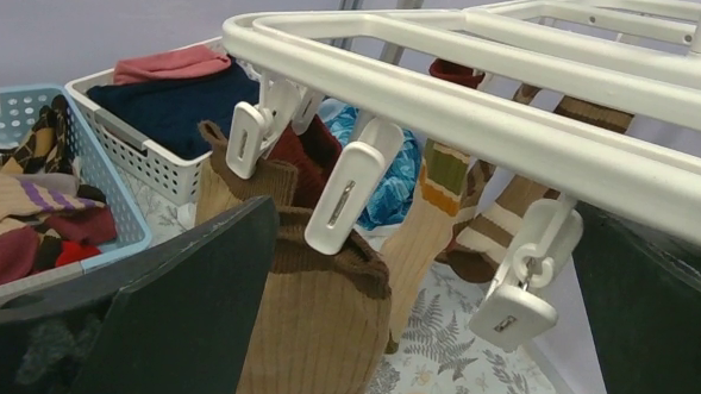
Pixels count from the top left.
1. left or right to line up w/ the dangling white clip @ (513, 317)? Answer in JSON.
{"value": "right"}
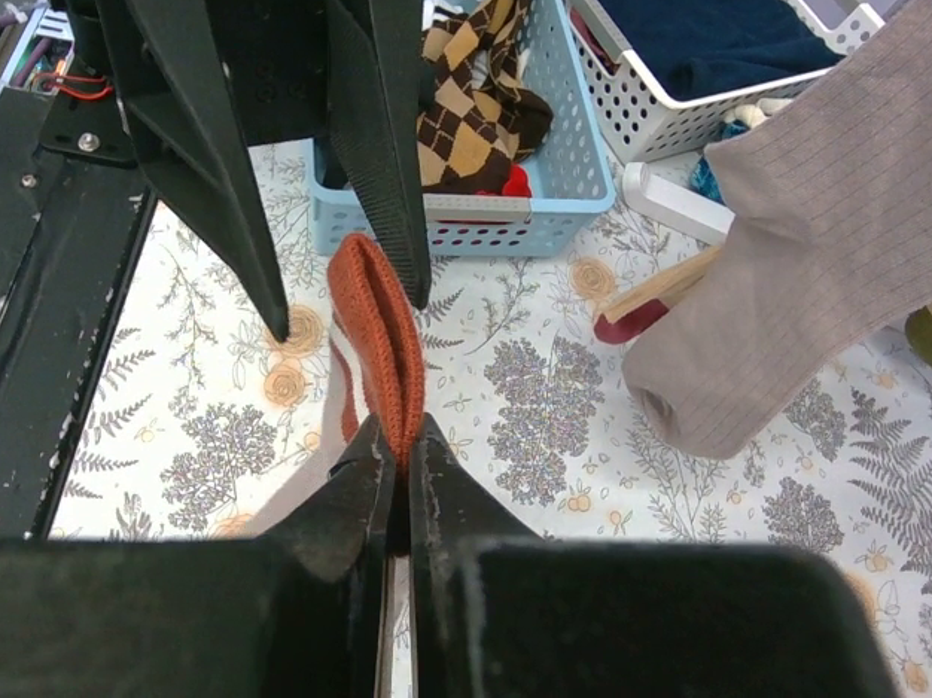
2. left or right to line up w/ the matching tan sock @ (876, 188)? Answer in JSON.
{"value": "right"}
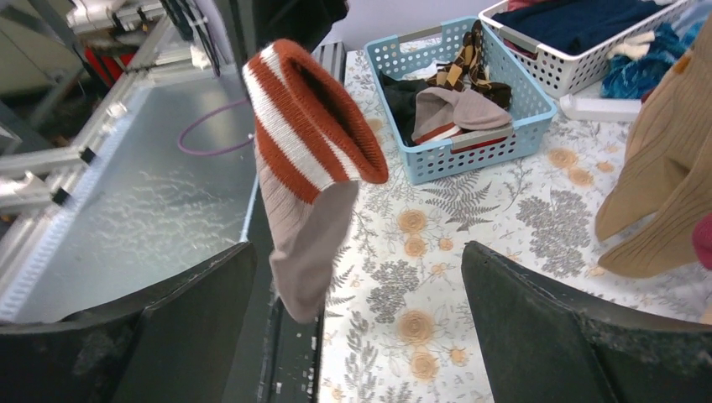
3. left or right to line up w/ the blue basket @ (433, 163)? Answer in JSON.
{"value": "right"}
